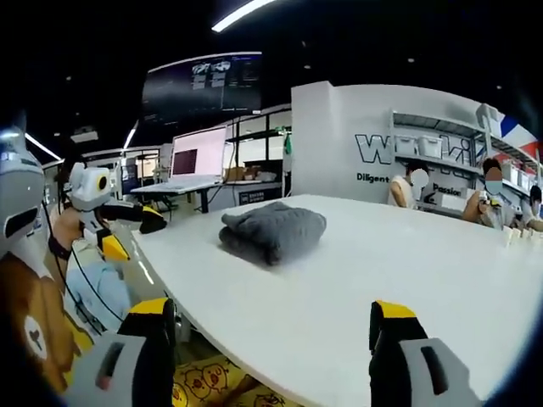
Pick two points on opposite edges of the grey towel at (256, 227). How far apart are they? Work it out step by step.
Actual size ≈ 21.5 cm
Endpoints: (222, 218), (315, 244)
Apparent size = sqrt((315 - 222)^2 + (244 - 218)^2) = 97 px
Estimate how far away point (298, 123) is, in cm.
291.7
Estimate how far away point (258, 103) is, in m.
0.67
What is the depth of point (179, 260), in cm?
32.6
